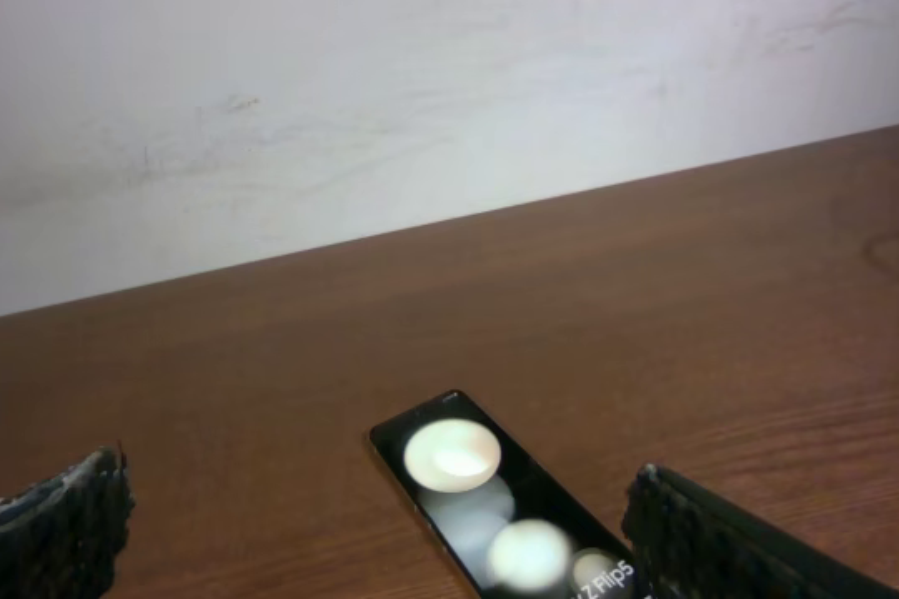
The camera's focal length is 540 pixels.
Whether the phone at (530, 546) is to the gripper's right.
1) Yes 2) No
1

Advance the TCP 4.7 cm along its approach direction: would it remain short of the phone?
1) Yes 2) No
1

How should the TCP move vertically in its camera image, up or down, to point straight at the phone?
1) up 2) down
2

